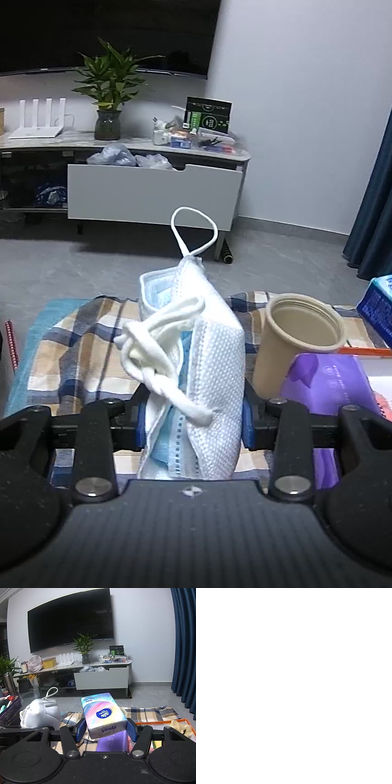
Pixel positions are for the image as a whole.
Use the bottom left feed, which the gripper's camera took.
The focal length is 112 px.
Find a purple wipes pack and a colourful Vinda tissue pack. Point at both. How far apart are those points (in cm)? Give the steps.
Purple wipes pack: at (112, 742), depth ≈ 24.8 cm
Colourful Vinda tissue pack: at (103, 715), depth ≈ 13.5 cm
Difference in the image plane ≈ 9.1 cm
Depth difference = 24.8 − 13.5 = 11.3 cm
Straight-line distance = √(difference in the image plane² + depth difference²) = √(9.1² + 11.3²) = 14.5 cm
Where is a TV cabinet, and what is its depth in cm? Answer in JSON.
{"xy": [101, 677], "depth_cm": 125.4}
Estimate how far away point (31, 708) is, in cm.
17.9
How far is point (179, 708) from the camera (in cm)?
112.2
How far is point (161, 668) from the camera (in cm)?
162.2
